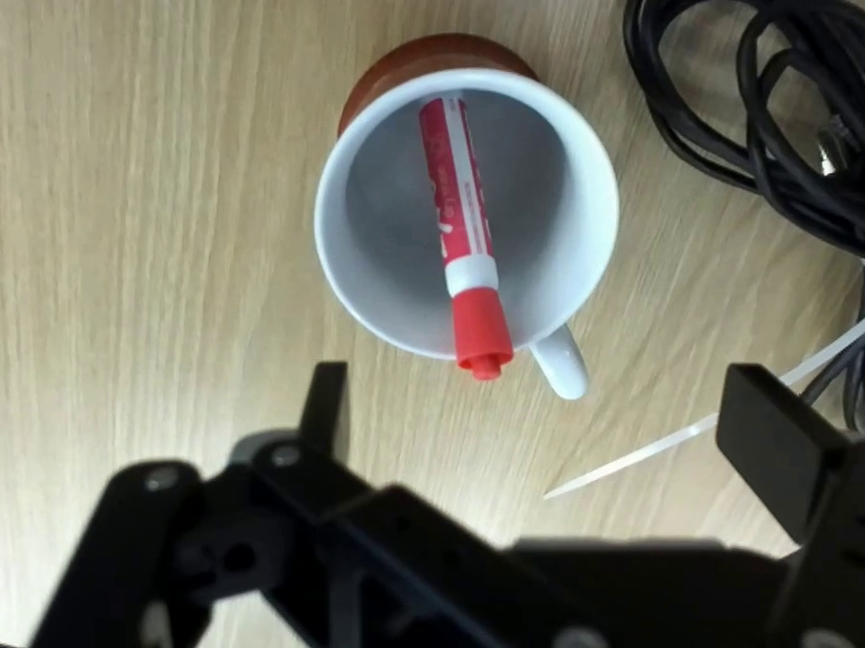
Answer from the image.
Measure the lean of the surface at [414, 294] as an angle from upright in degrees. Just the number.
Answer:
7
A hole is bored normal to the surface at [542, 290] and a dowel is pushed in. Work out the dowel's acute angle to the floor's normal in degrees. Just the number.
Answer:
80
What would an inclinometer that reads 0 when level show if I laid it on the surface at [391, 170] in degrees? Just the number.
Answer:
30
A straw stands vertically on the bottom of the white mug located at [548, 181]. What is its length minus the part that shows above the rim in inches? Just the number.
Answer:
3
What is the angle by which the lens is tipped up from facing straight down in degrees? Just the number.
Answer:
29
